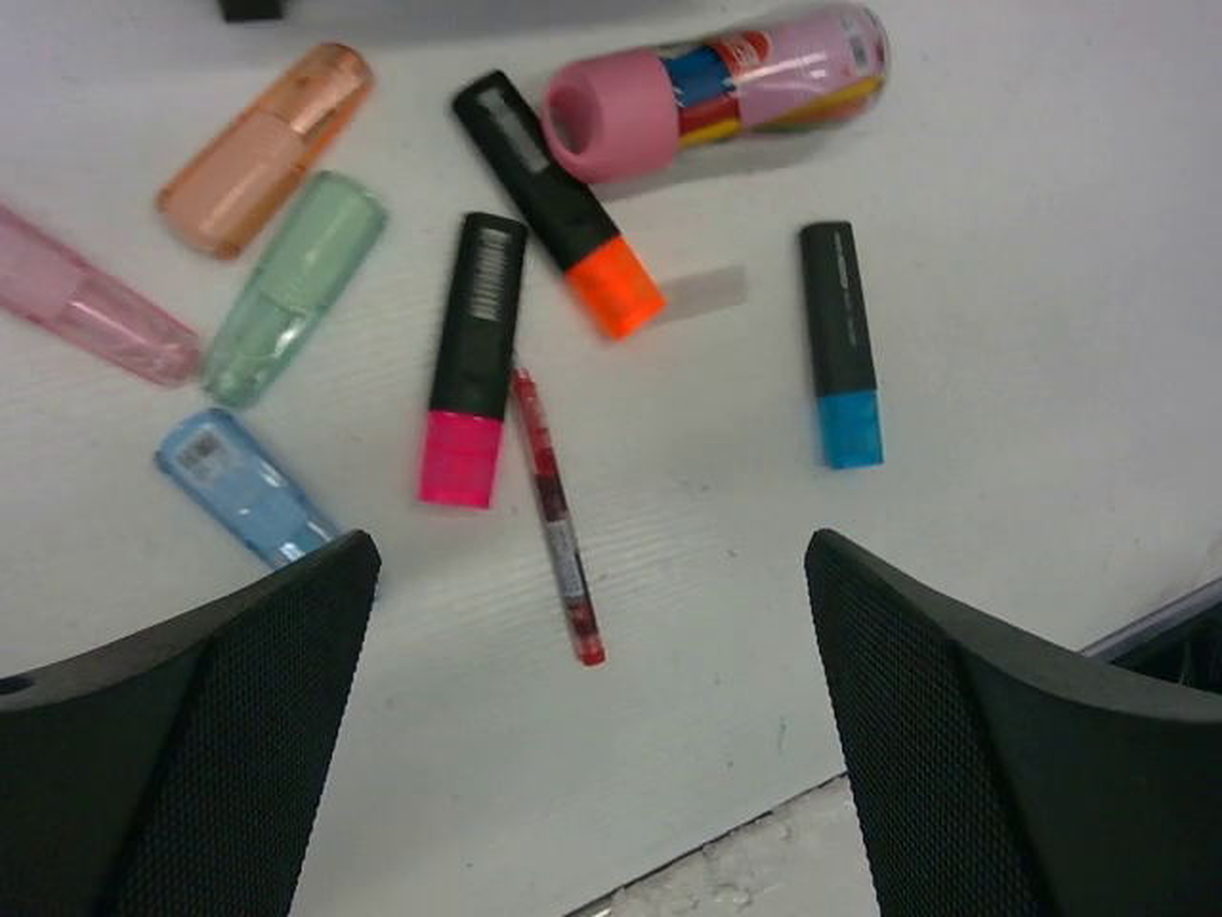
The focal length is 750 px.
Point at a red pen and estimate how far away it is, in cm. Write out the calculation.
Pixel: (558, 524)
Edges: (516, 360), (593, 665)
Apparent span = sqrt((593 - 516)^2 + (665 - 360)^2) = 315 px
Real span: about 12.0 cm
Depth = focal length * real span / apparent span = 750 * 12.0 / 315 = 28.6 cm
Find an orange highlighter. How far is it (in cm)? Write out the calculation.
Pixel: (218, 201)
Edges: (181, 239), (366, 61)
Apparent span = sqrt((366 - 181)^2 + (239 - 61)^2) = 257 px
Real span: about 8.6 cm
Depth = focal length * real span / apparent span = 750 * 8.6 / 257 = 25.1 cm
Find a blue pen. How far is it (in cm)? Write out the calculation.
Pixel: (210, 457)
Edges: (217, 520), (276, 462)
Apparent span = sqrt((276 - 217)^2 + (520 - 462)^2) = 83 px
Real span: about 2.6 cm
Depth = focal length * real span / apparent span = 750 * 2.6 / 83 = 23.5 cm
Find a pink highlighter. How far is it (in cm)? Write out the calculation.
Pixel: (52, 287)
Edges: (65, 338), (106, 276)
Apparent span = sqrt((106 - 65)^2 + (338 - 276)^2) = 74 px
Real span: about 2.2 cm
Depth = focal length * real span / apparent span = 750 * 2.2 / 74 = 22.3 cm
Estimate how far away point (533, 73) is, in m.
0.28
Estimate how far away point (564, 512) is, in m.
0.28
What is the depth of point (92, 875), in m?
0.07
